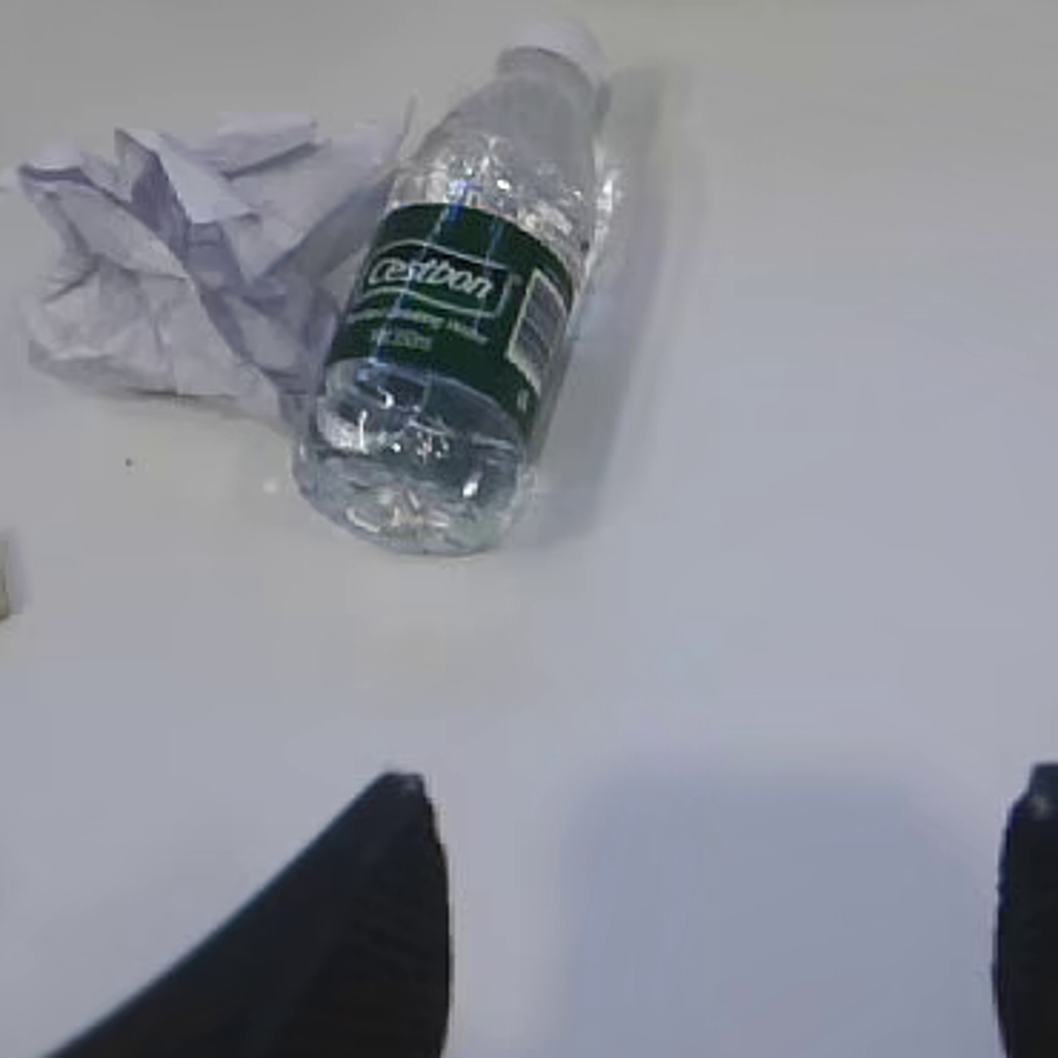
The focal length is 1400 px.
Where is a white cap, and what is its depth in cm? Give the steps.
Position in the image: (564, 38)
Edge pixels: (524, 26), (605, 61)
Size in pixels = √((605 - 524)² + (61 - 26)²) = 88 px
True size ≈ 2.8 cm
Distance from the camera = focal length · true size / size in pixels = 1400 · 2.8 / 88 = 44.5 cm
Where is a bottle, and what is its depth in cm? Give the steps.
Position in the image: (450, 341)
Edge pixels: (369, 249), (570, 316)
Size in pixels = √((570 - 369)² + (316 - 249)²) = 212 px
True size ≈ 5.8 cm
Distance from the camera = focal length · true size / size in pixels = 1400 · 5.8 / 212 = 38.3 cm
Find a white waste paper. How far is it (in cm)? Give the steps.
Position in the image: (195, 284)
Edge pixels: (189, 395), (209, 138)
Size in pixels = √((209 - 189)² + (395 - 138)²) = 258 px
True size ≈ 7.5 cm
Distance from the camera = focal length · true size / size in pixels = 1400 · 7.5 / 258 = 40.7 cm
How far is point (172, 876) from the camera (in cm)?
37.0
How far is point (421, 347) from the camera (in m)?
0.367
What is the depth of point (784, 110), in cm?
46.5
